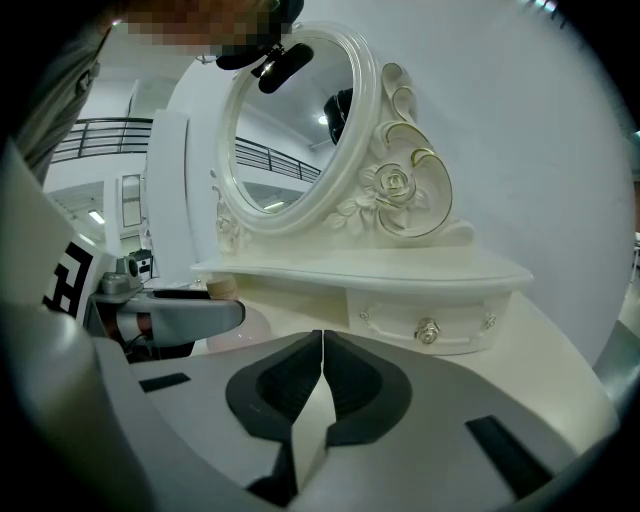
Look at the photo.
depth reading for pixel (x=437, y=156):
15.9 centimetres
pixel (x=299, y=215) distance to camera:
29.0 centimetres
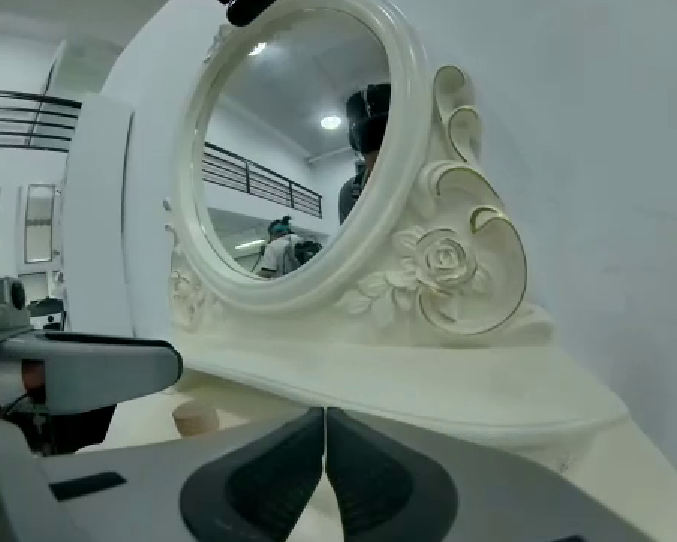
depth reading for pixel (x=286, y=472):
6.1 centimetres
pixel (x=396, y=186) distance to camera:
23.9 centimetres
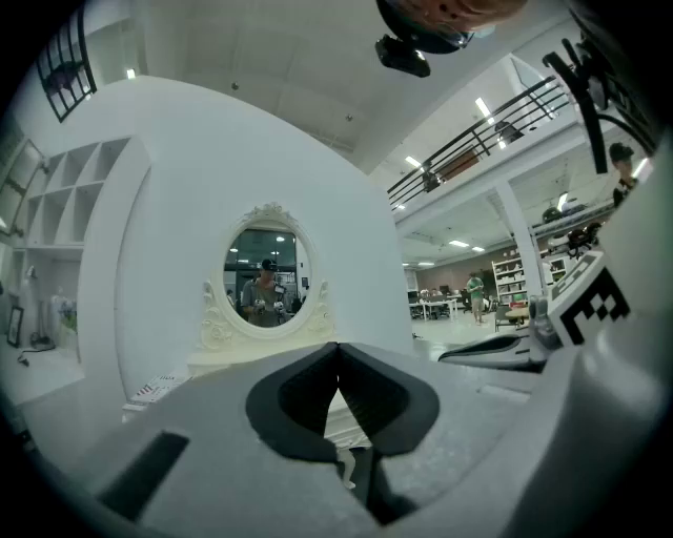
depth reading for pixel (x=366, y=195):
129.2 centimetres
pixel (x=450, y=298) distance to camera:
556.7 centimetres
